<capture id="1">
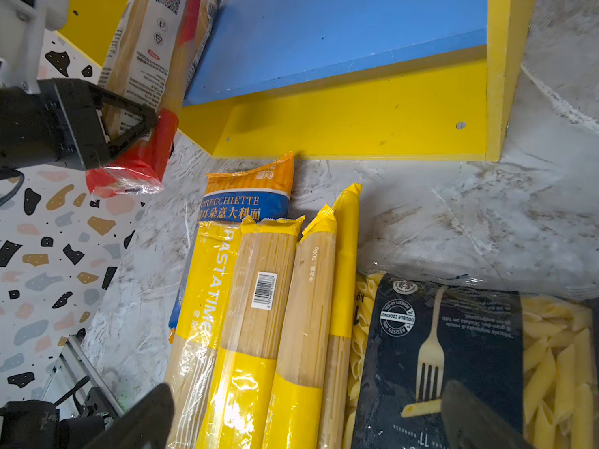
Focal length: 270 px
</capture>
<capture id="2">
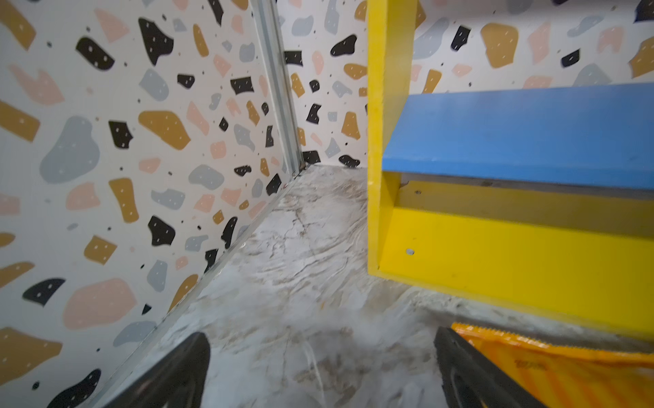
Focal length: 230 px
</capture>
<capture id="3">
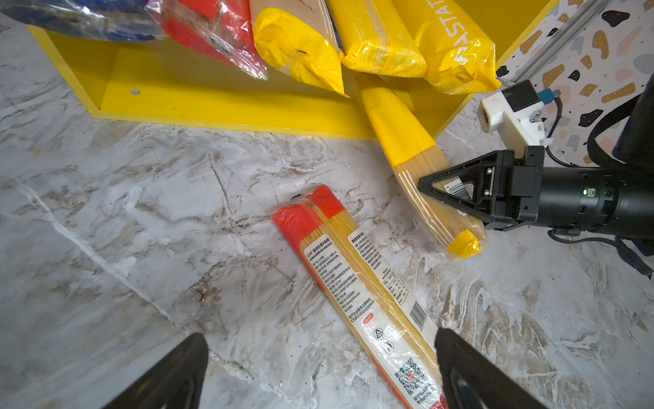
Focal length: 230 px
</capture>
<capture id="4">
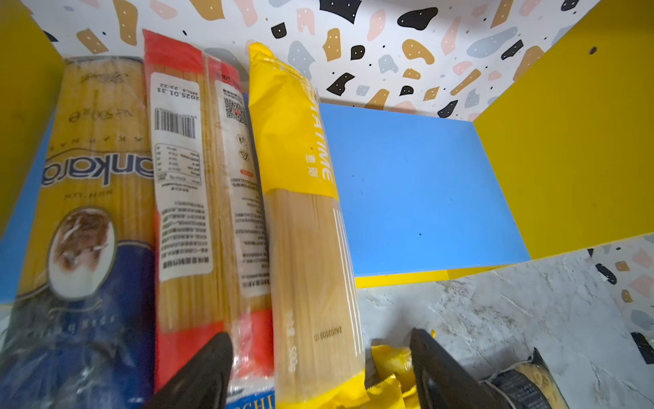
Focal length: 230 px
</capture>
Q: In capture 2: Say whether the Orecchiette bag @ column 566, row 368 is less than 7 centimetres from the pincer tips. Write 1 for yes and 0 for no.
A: 0
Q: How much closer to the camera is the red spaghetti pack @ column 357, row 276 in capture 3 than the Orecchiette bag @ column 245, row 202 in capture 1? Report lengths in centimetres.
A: 13.8
